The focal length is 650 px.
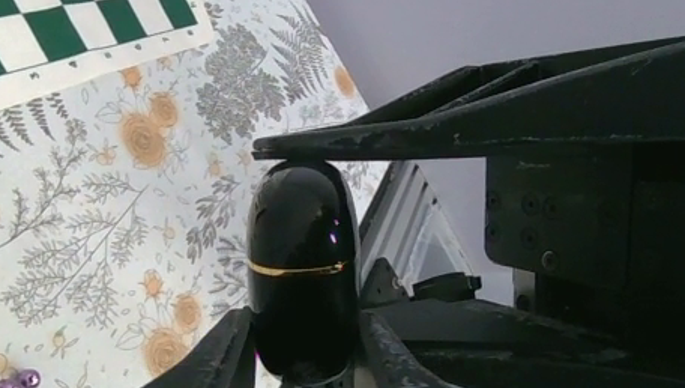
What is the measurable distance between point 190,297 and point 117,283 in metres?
0.068

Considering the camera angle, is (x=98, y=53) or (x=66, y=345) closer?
(x=66, y=345)

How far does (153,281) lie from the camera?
476 mm

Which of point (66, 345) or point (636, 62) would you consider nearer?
point (636, 62)

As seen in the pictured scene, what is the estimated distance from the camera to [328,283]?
0.415 ft

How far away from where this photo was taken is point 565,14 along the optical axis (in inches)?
30.27

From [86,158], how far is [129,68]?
0.101 metres

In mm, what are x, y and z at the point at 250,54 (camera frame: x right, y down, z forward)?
(-96, -142, 675)

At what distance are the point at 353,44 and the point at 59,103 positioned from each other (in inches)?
18.48

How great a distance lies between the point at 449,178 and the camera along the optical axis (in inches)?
36.89

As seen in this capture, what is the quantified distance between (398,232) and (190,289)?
1.231 ft

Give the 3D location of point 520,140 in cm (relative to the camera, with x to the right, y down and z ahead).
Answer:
(3.9, -1.1, 14.4)

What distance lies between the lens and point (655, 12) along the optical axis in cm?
74.2

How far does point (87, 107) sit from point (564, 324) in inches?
15.94

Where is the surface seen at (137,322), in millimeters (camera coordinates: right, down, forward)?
(-148, 93, 453)

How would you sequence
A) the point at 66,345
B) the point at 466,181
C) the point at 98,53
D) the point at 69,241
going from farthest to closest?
the point at 466,181 → the point at 98,53 → the point at 69,241 → the point at 66,345

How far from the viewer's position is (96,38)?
50.4 cm

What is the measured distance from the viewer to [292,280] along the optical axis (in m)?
0.125

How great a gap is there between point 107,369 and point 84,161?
14.9cm

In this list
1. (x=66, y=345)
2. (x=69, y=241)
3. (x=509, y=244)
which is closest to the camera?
(x=509, y=244)

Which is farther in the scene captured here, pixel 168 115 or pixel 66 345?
pixel 168 115

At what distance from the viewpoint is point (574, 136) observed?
14.1cm

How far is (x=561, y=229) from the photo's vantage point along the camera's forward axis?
18.3cm
